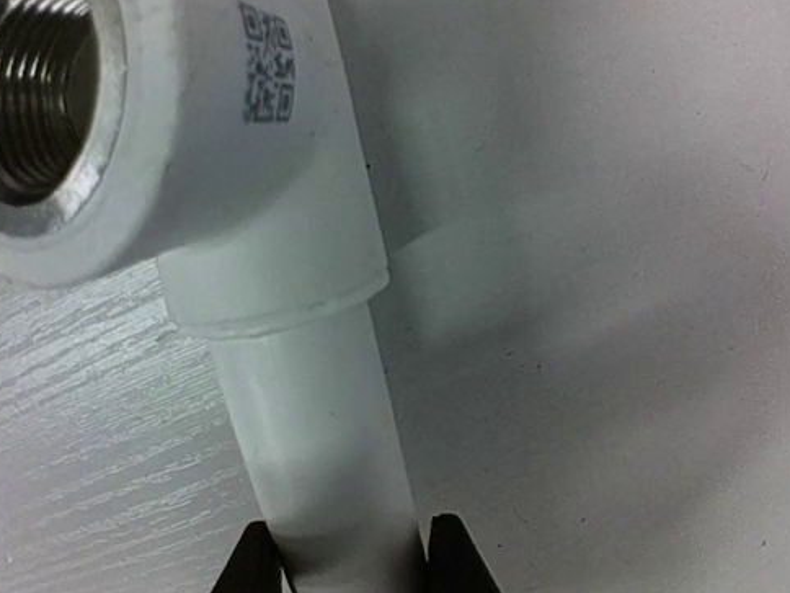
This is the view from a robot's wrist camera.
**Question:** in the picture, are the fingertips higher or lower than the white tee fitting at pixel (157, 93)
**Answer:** Lower

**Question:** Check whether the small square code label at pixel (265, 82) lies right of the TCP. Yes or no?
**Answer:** No

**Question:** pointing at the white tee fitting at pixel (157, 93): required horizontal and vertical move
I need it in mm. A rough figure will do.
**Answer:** left 17, up 81

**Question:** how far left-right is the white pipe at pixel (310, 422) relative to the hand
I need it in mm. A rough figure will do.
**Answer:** left 9

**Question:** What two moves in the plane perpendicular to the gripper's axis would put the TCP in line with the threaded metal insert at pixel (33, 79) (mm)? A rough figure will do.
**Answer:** left 35, up 82

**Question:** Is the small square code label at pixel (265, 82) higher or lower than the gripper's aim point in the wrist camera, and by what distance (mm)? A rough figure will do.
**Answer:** up 80

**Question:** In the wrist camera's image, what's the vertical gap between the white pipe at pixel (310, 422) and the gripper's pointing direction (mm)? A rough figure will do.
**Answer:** up 32

